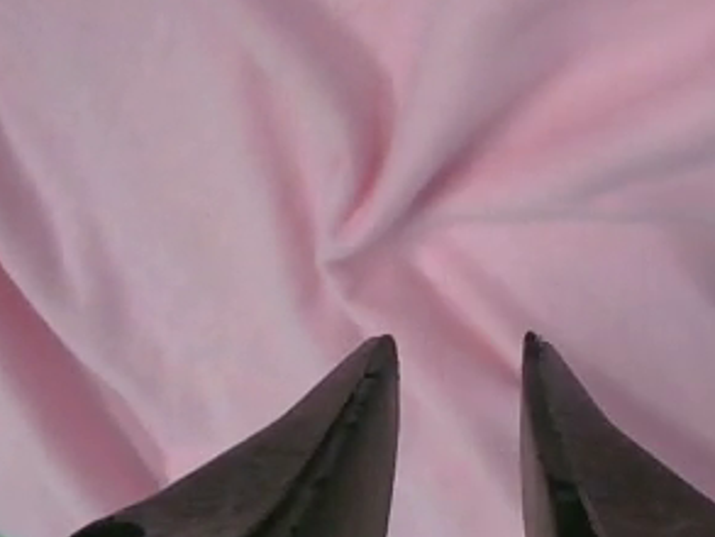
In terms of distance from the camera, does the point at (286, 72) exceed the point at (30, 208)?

No

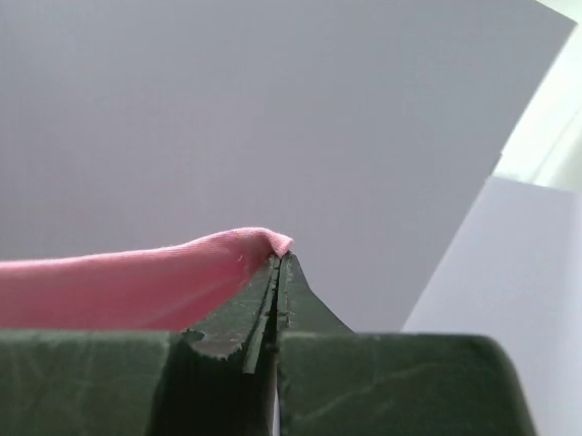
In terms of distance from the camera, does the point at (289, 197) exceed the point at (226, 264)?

Yes

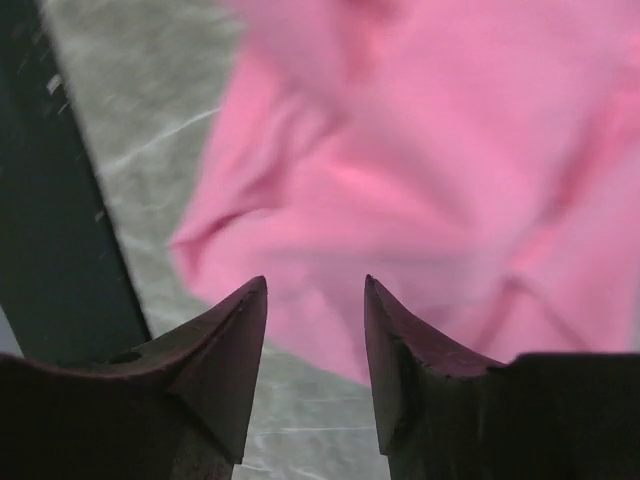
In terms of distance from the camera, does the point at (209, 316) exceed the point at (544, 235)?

No

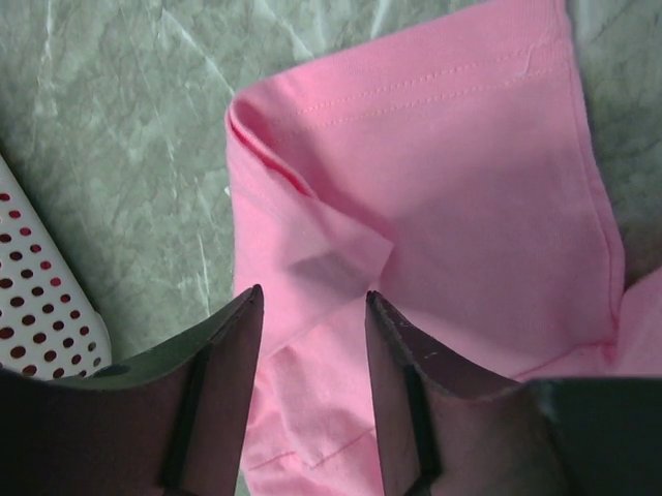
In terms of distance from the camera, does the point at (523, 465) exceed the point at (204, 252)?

No

